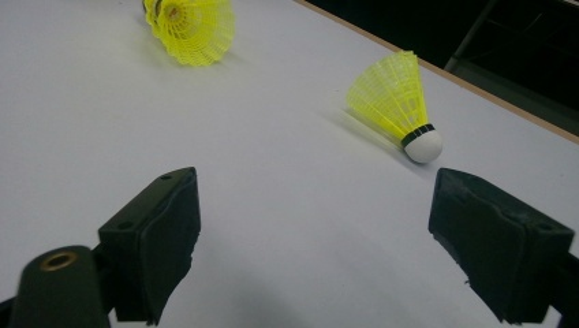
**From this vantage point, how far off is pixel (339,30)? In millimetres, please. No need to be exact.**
Approx. 419 mm

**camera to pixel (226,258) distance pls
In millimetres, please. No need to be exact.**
Approx. 138 mm

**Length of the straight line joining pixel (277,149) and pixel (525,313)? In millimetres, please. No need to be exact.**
Approx. 155 mm

